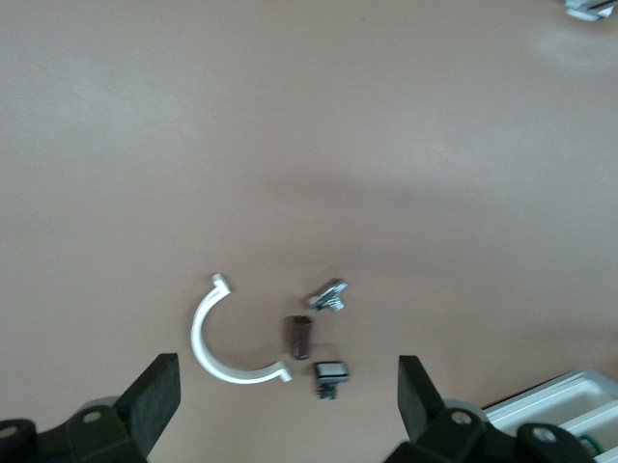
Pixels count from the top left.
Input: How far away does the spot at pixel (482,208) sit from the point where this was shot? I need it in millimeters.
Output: roughly 598 millimetres
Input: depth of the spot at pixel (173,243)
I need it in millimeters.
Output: roughly 509 millimetres
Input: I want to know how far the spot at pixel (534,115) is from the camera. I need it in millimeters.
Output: roughly 579 millimetres
